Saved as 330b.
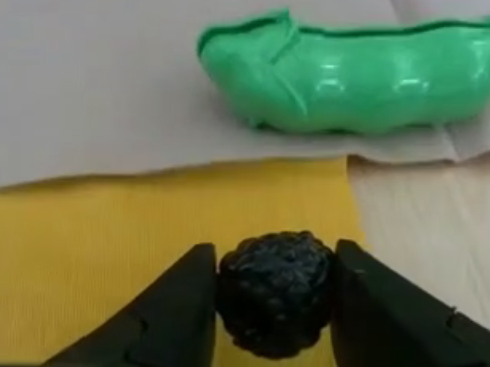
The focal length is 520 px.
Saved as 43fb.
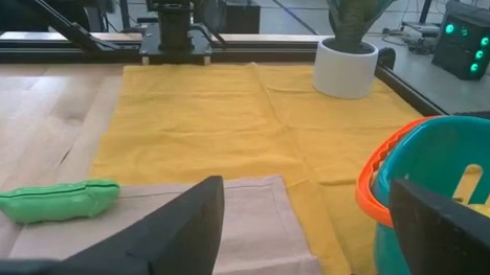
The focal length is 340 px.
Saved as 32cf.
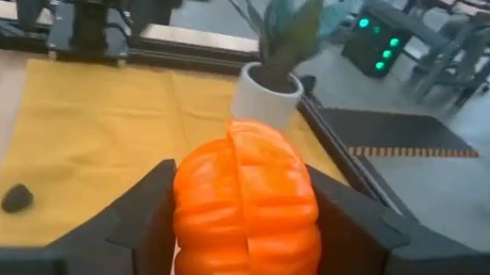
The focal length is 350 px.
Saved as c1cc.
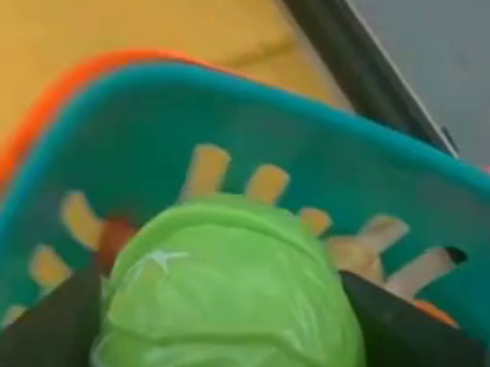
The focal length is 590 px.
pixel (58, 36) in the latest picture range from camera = 31 cm
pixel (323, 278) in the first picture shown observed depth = 10 cm
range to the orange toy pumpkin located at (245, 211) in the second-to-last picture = 8 cm
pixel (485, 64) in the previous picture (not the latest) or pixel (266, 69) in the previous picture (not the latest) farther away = Pixel (485, 64) in the previous picture (not the latest)
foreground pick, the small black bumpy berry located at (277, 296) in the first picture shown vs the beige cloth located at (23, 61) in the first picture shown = The small black bumpy berry
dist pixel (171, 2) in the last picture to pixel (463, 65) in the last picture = 121 cm
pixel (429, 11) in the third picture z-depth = 348 cm
